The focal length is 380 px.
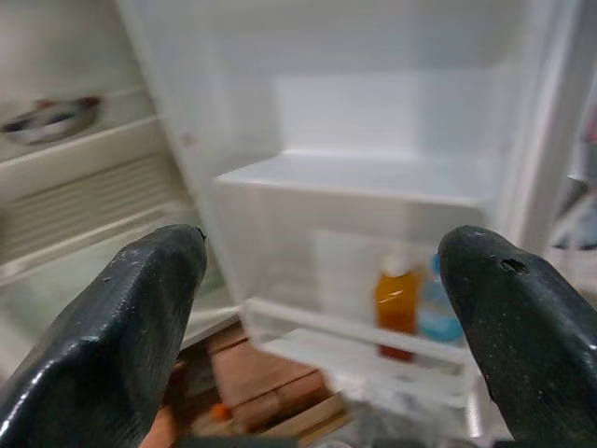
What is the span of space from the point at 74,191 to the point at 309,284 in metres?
0.561

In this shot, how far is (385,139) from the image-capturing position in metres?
0.422

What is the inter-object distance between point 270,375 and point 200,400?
252 millimetres

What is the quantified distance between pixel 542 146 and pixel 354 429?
713mm

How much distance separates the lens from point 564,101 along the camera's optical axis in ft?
0.966

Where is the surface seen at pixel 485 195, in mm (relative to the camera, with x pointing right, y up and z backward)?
(169, 25, -350)

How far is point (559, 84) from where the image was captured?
29.6 centimetres

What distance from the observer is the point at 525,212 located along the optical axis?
1.092 ft

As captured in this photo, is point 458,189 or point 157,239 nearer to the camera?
point 157,239

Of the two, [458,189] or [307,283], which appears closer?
[458,189]

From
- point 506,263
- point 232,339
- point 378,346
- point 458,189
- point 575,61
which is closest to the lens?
point 506,263

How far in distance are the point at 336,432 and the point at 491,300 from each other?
859 millimetres

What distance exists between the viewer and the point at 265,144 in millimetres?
495

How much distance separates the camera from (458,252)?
0.306 ft

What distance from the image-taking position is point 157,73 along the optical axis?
1.481ft

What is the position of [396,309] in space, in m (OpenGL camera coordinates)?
(0.134, -0.122, -0.536)

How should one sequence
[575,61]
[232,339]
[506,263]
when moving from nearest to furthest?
1. [506,263]
2. [575,61]
3. [232,339]

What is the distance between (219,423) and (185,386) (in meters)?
0.122

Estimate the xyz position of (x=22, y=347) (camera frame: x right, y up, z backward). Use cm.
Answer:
(-43.9, -19.6, -59.6)

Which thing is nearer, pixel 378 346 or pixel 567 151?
pixel 567 151

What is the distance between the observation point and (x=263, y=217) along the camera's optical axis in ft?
1.976

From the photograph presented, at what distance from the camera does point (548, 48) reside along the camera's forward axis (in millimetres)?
293

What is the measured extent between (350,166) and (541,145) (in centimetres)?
18.5
